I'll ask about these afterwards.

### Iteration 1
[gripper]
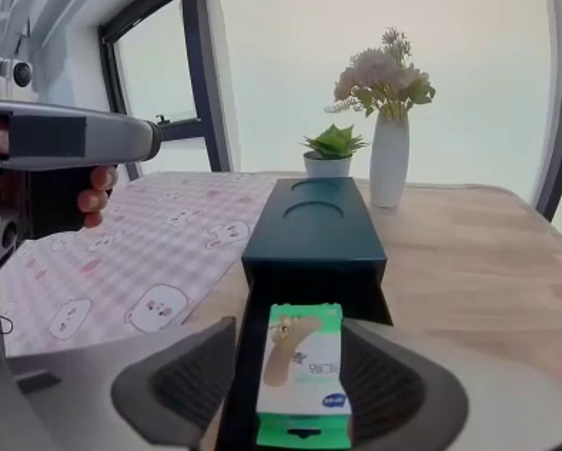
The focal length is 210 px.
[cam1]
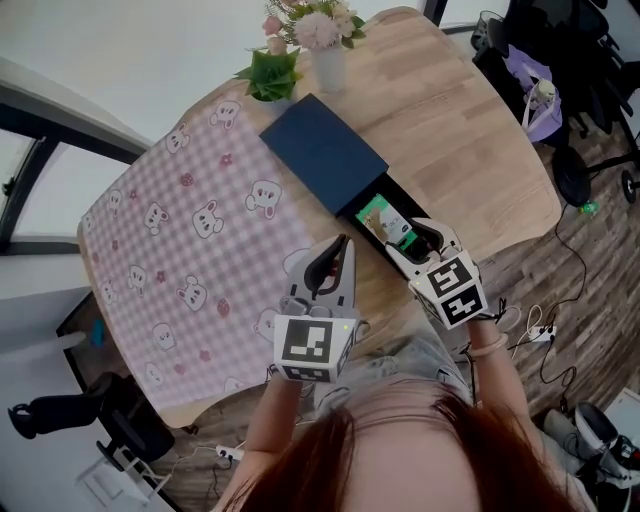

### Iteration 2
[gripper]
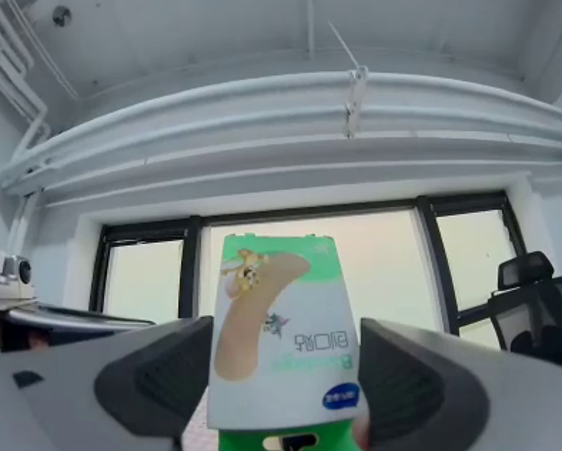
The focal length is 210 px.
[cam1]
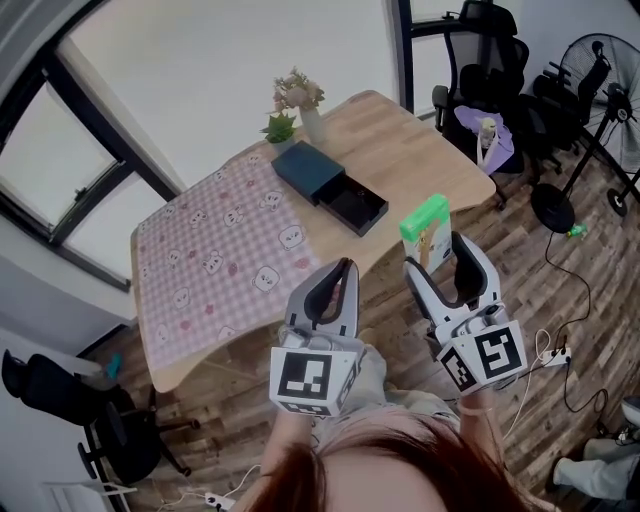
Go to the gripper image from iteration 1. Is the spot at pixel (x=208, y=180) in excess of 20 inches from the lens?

Yes

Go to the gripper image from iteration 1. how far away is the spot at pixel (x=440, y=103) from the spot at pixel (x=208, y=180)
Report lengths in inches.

37.7 inches

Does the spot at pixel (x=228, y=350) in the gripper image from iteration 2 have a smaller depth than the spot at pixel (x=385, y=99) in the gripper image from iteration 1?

Yes

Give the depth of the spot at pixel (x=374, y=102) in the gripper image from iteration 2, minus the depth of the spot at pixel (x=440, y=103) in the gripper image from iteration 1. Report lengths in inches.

11.0 inches

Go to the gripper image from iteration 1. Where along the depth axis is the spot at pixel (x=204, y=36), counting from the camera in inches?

31.3 inches

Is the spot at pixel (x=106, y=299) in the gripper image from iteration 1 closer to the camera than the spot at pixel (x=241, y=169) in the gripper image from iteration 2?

Yes

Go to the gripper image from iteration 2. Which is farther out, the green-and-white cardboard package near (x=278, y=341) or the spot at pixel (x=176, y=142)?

The spot at pixel (x=176, y=142)

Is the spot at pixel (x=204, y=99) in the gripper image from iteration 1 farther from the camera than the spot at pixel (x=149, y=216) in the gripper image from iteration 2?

No

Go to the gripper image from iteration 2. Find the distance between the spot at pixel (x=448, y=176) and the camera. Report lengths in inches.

47.1 inches

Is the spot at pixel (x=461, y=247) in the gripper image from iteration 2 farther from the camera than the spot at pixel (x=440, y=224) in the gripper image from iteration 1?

Yes

